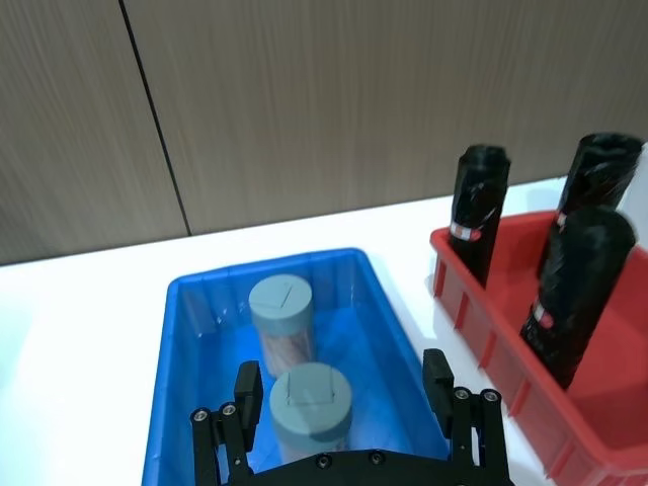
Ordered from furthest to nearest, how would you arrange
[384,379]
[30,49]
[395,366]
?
[30,49]
[384,379]
[395,366]

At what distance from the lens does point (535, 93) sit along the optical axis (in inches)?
21.29

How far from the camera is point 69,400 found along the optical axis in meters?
0.34

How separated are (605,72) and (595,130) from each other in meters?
0.09

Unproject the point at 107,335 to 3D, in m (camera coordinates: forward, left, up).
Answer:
(0.399, 0.219, -0.098)

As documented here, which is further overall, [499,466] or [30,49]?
[30,49]

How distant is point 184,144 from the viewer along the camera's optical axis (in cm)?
47.0

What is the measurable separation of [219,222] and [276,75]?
20.4 centimetres

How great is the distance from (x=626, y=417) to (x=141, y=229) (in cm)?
53.8

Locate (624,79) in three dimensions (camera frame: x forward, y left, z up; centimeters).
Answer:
(56.0, -42.3, 22.5)

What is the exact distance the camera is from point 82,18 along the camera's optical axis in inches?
14.95

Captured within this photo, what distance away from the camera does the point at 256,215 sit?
0.54 metres

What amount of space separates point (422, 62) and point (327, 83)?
0.395 ft

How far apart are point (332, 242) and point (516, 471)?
0.31 m

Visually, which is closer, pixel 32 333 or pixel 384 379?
pixel 384 379

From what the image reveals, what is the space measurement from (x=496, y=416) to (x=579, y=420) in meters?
0.12

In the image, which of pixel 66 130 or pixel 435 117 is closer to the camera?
pixel 66 130

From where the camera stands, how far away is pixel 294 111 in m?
0.48

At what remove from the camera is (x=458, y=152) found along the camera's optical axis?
56.5 centimetres

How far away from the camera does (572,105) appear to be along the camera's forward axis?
22.24 inches

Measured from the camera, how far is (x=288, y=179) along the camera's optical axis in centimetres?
52.7

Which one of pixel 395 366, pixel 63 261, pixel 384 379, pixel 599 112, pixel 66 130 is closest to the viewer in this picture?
pixel 395 366

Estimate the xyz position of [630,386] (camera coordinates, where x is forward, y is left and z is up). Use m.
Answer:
(0.327, -0.252, -0.122)
